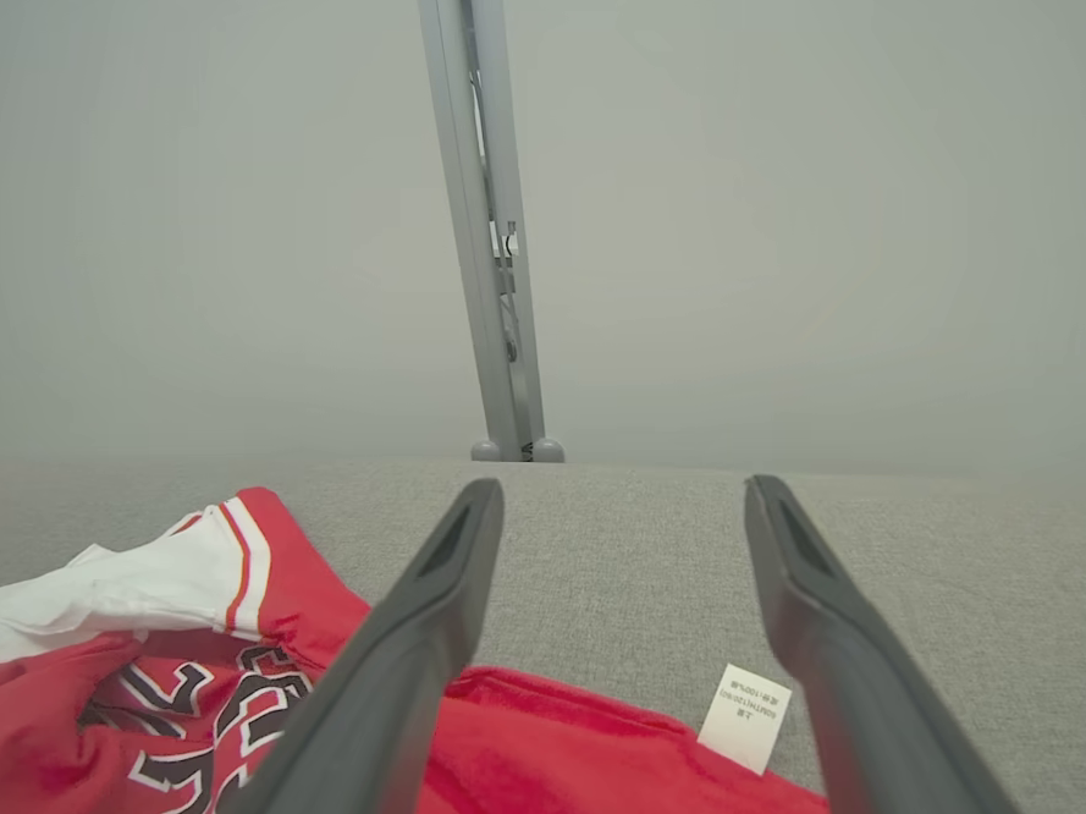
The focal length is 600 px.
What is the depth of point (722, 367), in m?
0.67
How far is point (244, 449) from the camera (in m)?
0.82
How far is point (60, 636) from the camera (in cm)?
23.8
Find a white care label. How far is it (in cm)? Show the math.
Position in the image: (744, 719)
Edges: (728, 758), (762, 677)
Size in the image = √((762 − 728)² + (758 − 677)²) = 88 px
Actual size ≈ 3.1 cm
Distance = focal length × actual size / size in the image = 600 × 3.1 / 88 = 21.1 cm
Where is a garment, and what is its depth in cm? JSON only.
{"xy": [82, 697], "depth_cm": 20.7}
